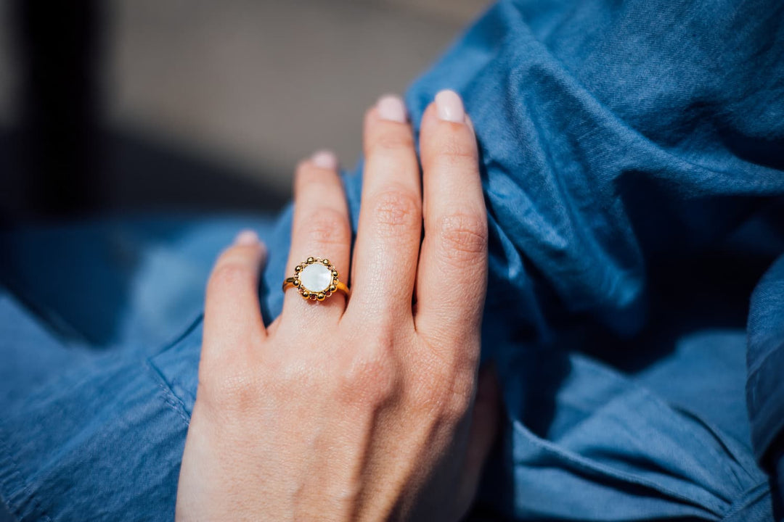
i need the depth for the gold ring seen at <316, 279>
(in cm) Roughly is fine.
21
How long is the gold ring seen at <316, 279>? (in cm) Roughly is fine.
2
